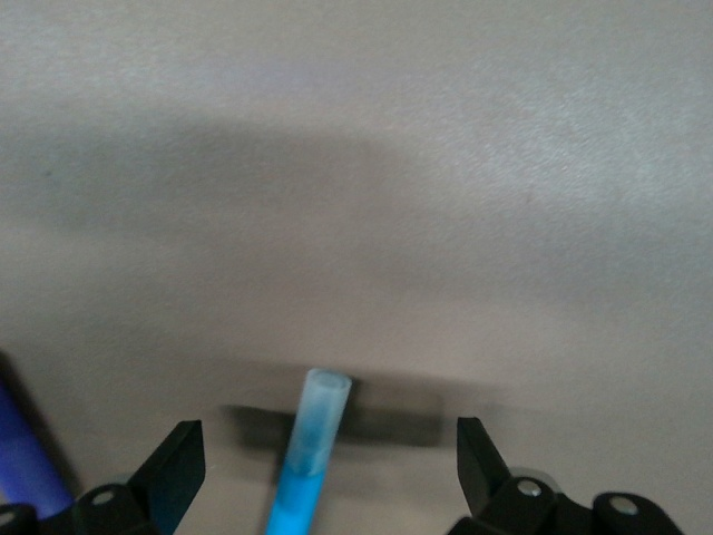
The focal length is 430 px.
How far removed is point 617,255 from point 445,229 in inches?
2.30

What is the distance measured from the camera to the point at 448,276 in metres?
0.145

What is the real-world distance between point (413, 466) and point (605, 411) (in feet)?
0.240

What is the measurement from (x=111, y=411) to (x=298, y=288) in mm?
86

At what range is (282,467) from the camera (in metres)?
0.164

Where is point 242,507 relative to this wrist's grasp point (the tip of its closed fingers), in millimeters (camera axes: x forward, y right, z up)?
(5, -35, -34)

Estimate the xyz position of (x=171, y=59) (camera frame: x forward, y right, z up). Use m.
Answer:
(0.130, -0.057, 0.064)

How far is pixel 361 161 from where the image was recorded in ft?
0.447

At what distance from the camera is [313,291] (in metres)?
0.147

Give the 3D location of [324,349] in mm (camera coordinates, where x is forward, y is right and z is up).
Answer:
(152, -12, -28)

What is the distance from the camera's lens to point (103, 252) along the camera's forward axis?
0.145m

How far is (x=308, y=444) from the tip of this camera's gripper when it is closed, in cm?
1.5

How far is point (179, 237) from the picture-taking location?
14.3cm

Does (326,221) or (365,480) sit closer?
(326,221)

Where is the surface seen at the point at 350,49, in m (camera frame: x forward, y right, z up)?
(0.128, -0.003, 0.066)

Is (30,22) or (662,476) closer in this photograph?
(30,22)

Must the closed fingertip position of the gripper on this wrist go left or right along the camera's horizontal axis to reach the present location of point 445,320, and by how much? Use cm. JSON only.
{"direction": "right", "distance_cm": 4.0}

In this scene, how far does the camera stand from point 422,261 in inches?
5.65

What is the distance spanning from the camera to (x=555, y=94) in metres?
0.130

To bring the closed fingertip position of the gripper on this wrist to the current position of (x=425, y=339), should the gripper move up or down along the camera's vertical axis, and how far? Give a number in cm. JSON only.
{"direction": "up", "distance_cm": 3.5}

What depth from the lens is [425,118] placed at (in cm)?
13.3

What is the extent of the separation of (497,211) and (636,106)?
0.169 ft

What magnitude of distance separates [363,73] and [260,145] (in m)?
0.039

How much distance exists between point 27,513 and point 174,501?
0.120 ft
